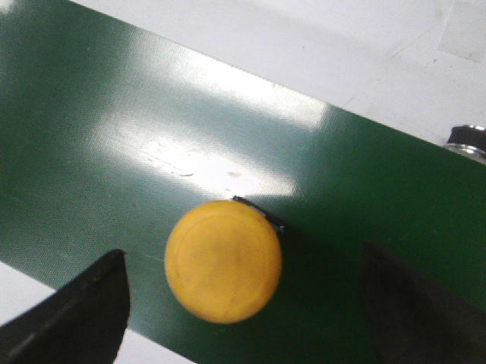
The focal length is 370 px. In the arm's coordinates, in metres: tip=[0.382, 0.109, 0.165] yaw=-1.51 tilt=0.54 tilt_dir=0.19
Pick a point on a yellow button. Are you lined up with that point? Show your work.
Yellow button: at (223, 255)
Where the gripper would land: (250, 275)
Offset right in the picture: about -0.009 m
Offset up in the picture: about 0.007 m
Picture right, in the arm's axes = (cos(yaw), sin(yaw)) = (cos(-1.51), sin(-1.51)) = (0.061, -0.998)
Picture up, in the arm's axes = (-sin(yaw), cos(yaw)) = (0.998, 0.061)
Move = offset right * picture right + offset up * picture up = -0.009 * (0.061, -0.998) + 0.007 * (0.998, 0.061) = (0.006, 0.009) m
Target = tip + move = (0.382, 0.109) + (0.006, 0.009) = (0.388, 0.118) m
Length of the move = sqrt(0.006^2 + 0.009^2) = 0.011 m
Lined up (within 0.02 m)? 0.011 < 0.02, so yes
